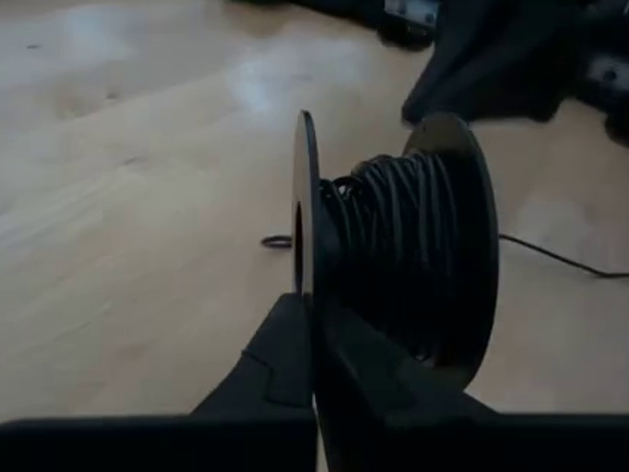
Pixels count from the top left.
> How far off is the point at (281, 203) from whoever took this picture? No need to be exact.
Close to 24 centimeters.
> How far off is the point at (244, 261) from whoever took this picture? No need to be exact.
Close to 21 centimeters.
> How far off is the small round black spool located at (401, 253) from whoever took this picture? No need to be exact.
Close to 12 centimeters.
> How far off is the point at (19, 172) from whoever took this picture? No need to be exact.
Close to 20 centimeters.
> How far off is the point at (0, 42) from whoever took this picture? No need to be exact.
Close to 28 centimeters.
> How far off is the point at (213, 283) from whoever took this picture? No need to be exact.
Close to 19 centimeters.
